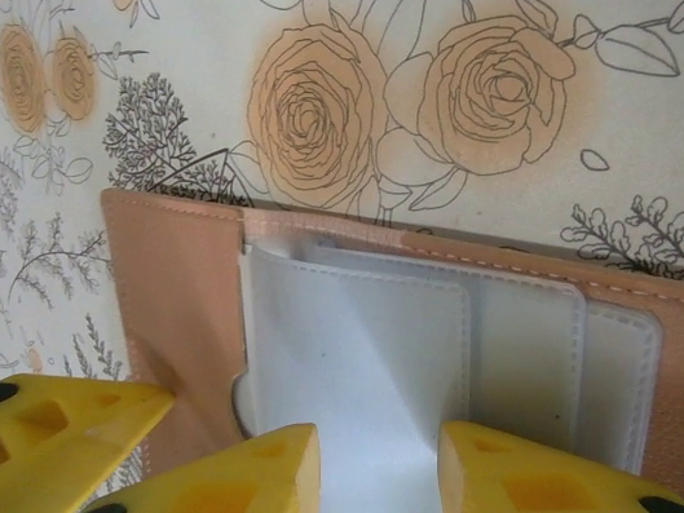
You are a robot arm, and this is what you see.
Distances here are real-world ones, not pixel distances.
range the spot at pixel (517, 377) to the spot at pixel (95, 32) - 16 cm
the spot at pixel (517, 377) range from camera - 9 cm
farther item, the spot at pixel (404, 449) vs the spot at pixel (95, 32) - the spot at pixel (95, 32)
